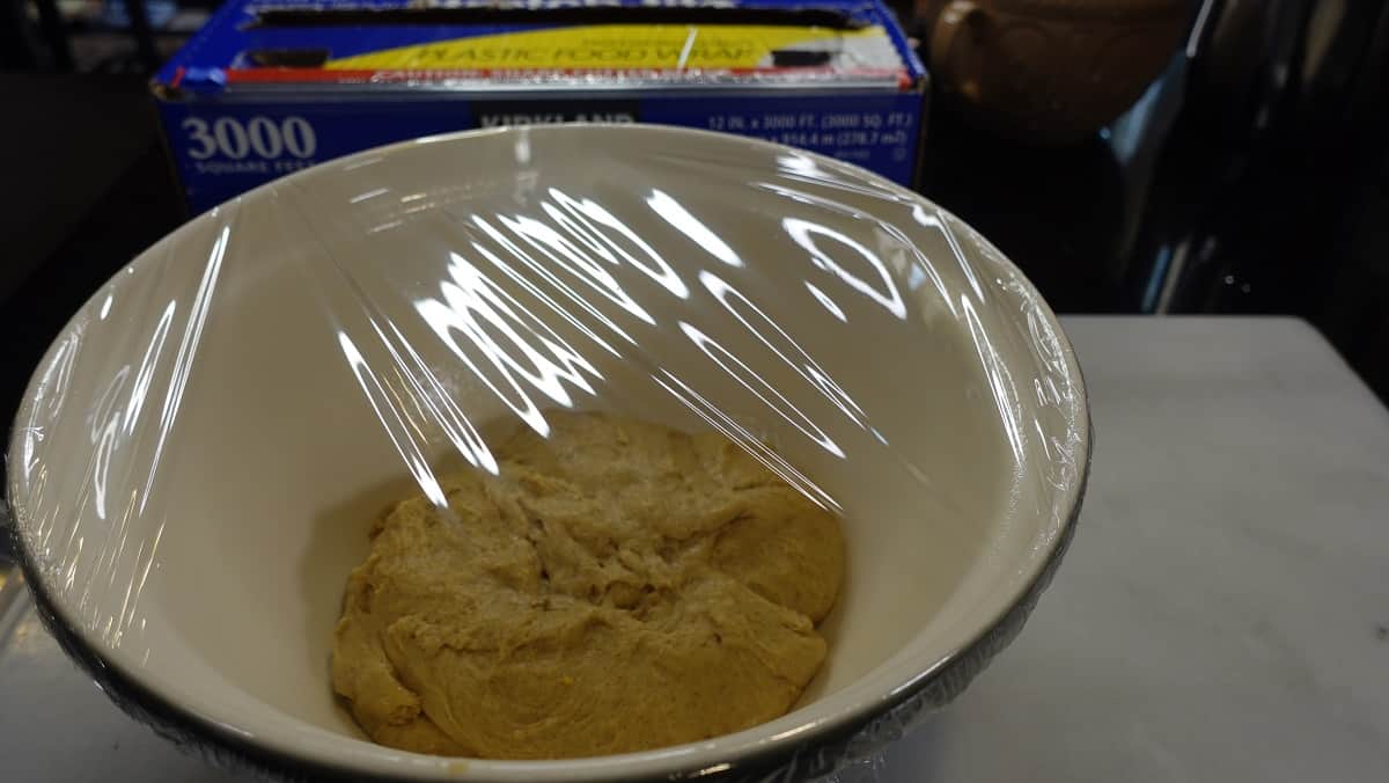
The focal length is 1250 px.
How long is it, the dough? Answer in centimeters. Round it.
16cm
